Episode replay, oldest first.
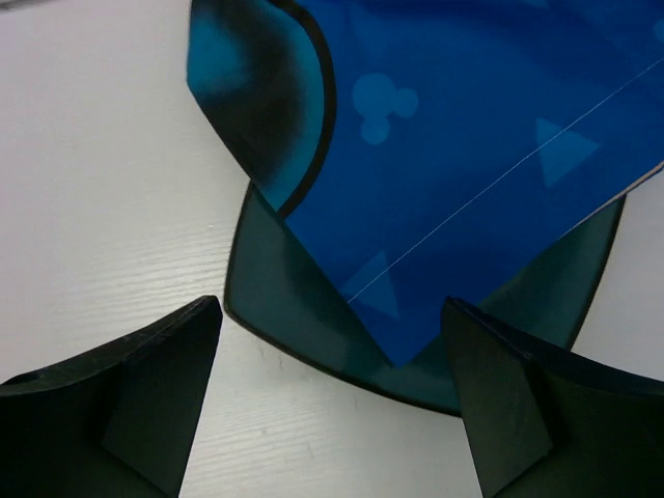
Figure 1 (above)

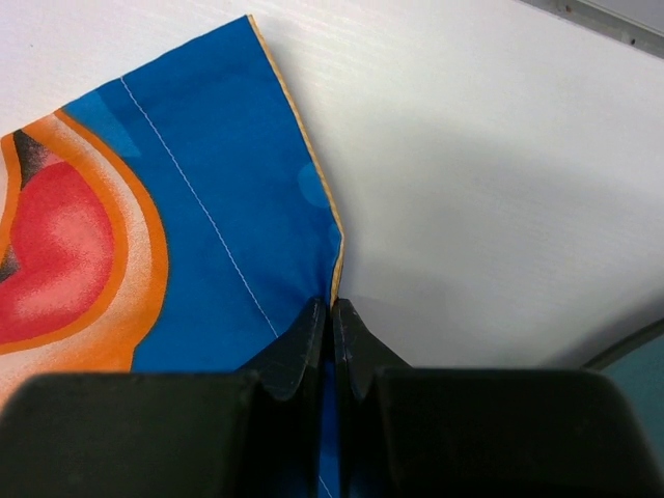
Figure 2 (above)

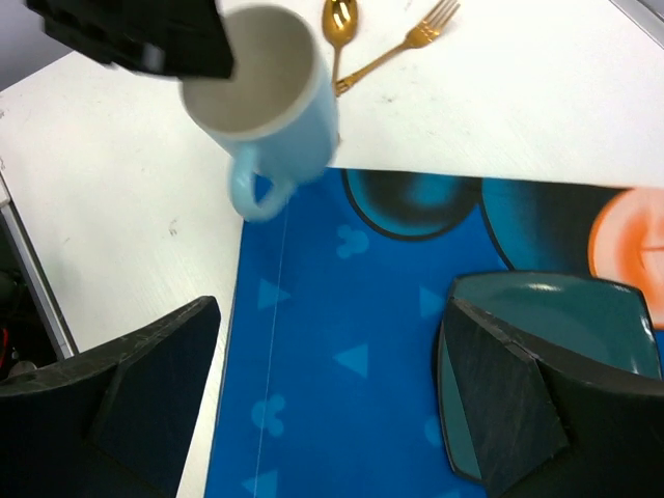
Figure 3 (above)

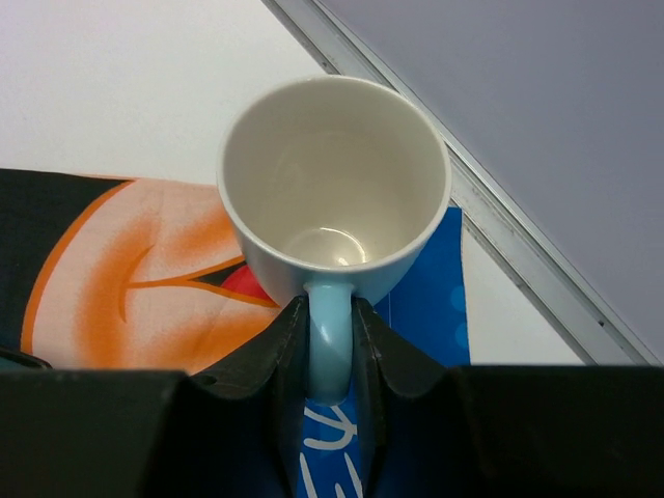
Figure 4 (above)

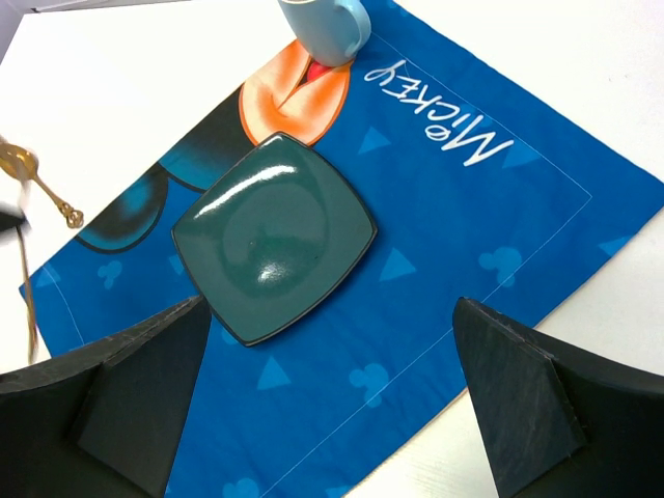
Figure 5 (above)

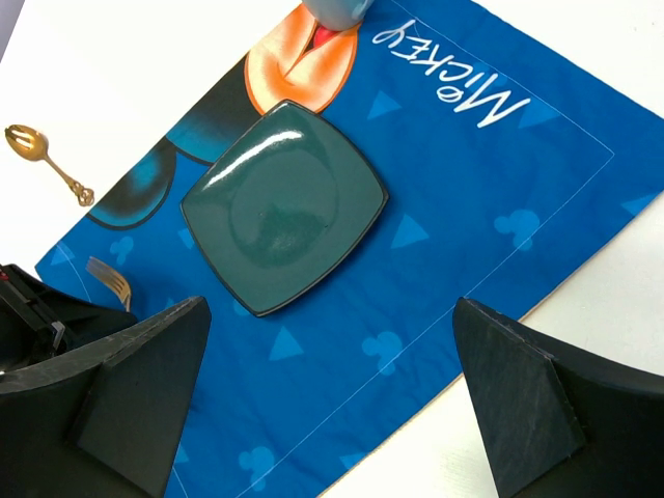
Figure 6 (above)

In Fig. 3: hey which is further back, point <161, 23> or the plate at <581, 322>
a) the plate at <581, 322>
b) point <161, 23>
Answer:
a
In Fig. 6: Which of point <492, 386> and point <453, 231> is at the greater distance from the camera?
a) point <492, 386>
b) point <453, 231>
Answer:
b
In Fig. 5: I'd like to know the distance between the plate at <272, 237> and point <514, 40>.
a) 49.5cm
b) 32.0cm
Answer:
b
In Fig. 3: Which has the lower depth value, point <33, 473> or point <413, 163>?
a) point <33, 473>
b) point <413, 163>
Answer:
a
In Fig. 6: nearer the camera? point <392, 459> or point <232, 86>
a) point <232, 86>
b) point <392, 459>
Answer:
b
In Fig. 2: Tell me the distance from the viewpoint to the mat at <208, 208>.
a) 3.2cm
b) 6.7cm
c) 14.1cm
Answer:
c
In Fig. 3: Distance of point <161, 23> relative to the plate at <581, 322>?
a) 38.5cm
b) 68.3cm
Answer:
a
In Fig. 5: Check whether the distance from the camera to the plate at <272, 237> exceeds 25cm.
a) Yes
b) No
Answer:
a
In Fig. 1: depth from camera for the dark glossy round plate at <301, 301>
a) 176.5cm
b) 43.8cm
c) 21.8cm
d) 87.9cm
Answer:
c
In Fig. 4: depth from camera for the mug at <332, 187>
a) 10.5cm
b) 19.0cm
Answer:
b
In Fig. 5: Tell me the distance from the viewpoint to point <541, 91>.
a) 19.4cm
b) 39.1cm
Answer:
b
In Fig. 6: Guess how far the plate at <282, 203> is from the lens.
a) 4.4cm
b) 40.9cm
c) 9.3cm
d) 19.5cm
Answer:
b
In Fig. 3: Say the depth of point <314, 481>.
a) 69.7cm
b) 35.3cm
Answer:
b
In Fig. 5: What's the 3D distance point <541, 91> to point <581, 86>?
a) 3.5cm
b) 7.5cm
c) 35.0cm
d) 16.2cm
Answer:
a
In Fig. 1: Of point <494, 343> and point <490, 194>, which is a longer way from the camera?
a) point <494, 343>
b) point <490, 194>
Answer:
b
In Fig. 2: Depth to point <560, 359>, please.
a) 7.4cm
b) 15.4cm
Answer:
b
